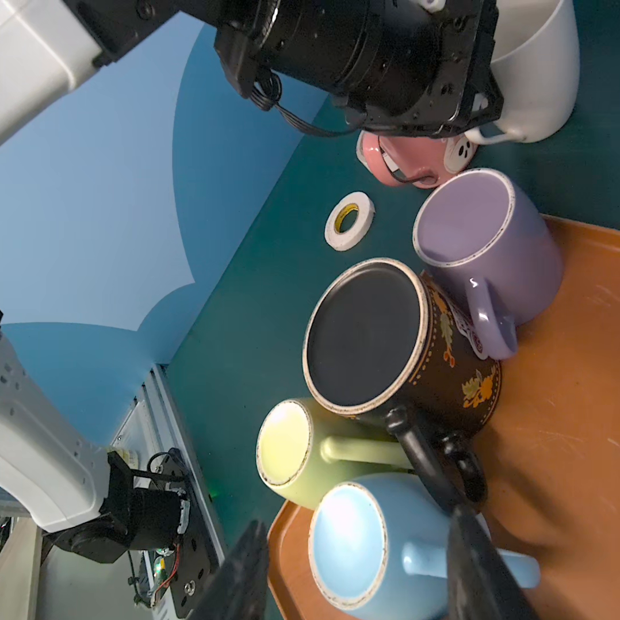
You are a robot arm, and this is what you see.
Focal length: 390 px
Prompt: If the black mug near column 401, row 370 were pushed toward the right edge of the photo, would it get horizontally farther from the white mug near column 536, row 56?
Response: no

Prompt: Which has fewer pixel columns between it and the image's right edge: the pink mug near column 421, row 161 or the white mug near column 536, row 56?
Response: the white mug

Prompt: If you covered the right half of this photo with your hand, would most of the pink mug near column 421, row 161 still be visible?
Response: no

